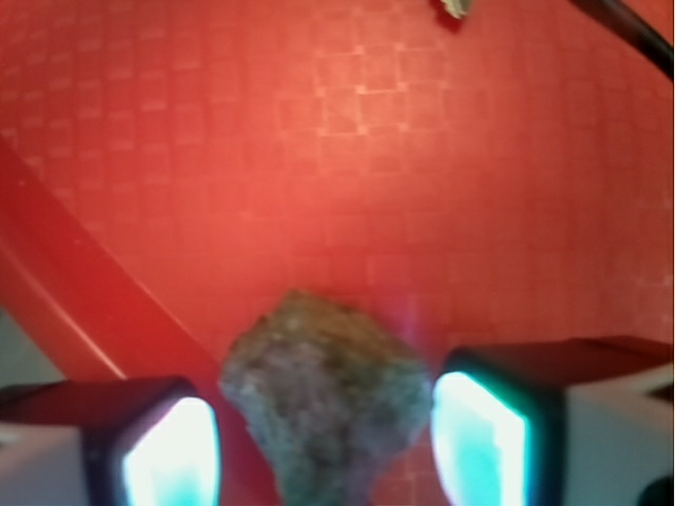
Input: Depth of the point at (134, 170) from the viewer? Roughly is fine.
Output: 3in.
Input: distance from camera to the point at (373, 111)?
1) 5in
2) 9in
3) 3in
4) 17in
Output: 3
Input: Tell me the distance from the camera to the point at (31, 108).
1) 2in
2) 5in
3) 3in
Output: 3
Input: how far away is the point at (343, 123) from the camera in this shot
1) 4in
2) 3in
Output: 2
Input: Say the depth of the point at (170, 255).
1) 1in
2) 3in
3) 6in
Output: 2
Input: I want to know how far the point at (31, 108) is from the point at (373, 111). Roughly is fine.
Output: 3in.
